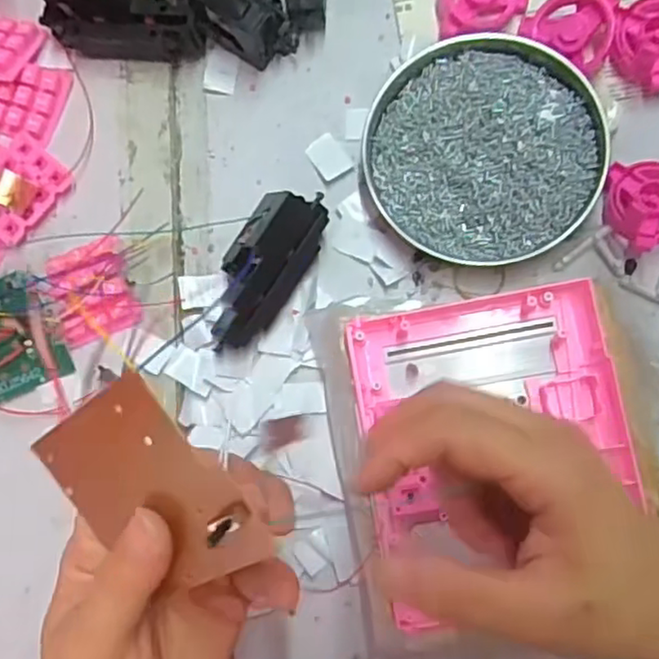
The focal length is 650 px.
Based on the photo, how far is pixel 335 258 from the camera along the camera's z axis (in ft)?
1.32

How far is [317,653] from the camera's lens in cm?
35.2

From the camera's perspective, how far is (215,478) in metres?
0.20

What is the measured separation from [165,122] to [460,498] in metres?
0.31

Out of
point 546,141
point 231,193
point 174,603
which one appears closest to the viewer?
point 174,603

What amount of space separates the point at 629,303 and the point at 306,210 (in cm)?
19.2

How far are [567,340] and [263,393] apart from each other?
17.5 centimetres

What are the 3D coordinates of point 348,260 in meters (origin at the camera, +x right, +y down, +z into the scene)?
(0.012, -0.040, 0.403)

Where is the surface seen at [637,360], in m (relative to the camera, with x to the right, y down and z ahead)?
(0.167, 0.017, 0.347)

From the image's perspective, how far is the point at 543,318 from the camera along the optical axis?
35.2 cm

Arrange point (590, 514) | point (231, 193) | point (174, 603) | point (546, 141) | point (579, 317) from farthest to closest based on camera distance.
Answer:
1. point (231, 193)
2. point (546, 141)
3. point (579, 317)
4. point (174, 603)
5. point (590, 514)

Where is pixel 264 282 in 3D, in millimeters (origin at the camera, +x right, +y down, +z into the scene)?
(-37, -26, 379)

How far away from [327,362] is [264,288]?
0.06 m

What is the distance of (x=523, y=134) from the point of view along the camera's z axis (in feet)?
1.27

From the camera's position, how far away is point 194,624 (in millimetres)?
255

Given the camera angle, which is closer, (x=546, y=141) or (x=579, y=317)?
(x=579, y=317)

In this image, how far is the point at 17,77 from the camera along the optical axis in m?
0.44

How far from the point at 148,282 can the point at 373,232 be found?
14.0 cm

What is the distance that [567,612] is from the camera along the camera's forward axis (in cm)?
19.9

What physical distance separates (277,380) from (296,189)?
4.75 inches

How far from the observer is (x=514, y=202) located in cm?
38.5

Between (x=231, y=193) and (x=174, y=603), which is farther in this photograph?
(x=231, y=193)

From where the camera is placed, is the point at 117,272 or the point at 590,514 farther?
the point at 117,272
